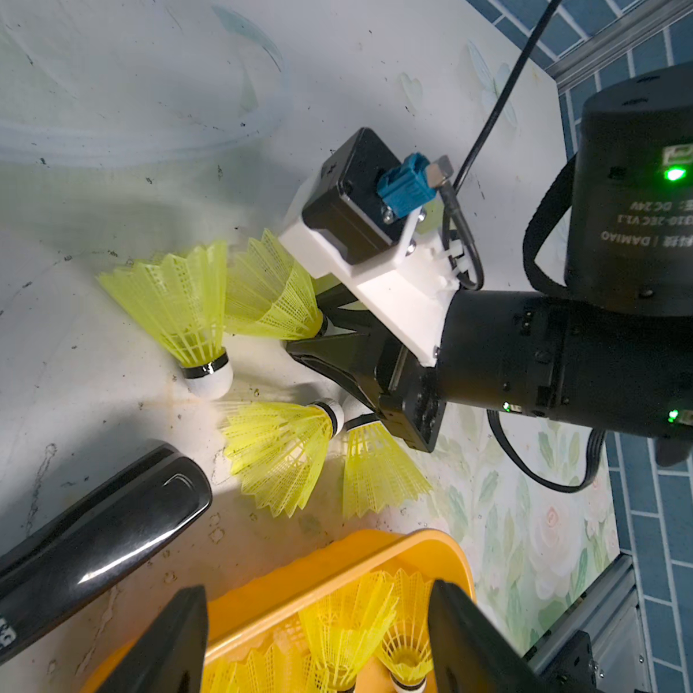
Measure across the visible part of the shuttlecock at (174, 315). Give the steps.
Actual span: about 7.1 cm
Edge pixels: (161, 258), (192, 393)
Apparent span = sqrt((192 - 161)^2 + (393 - 258)^2) = 139 px
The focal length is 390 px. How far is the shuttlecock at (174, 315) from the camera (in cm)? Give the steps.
Depth = focal length * actual span / apparent span = 390 * 7.1 / 139 = 19.9 cm
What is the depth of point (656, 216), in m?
0.10
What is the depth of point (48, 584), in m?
0.15
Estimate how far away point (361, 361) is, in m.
0.19
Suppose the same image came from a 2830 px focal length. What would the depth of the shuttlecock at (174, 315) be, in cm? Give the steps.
Depth = focal length * actual span / apparent span = 2830 * 7.1 / 139 = 144.6 cm
